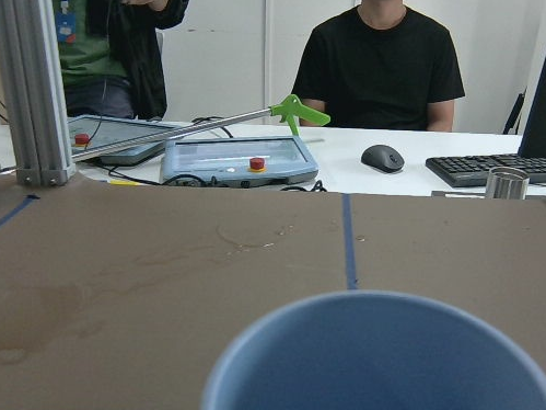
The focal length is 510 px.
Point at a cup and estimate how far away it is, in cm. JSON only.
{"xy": [507, 184], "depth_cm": 73.5}
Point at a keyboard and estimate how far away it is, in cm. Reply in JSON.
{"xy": [463, 171], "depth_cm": 104.6}
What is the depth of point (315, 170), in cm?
99.7
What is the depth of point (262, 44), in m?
2.491
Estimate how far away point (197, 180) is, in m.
0.924
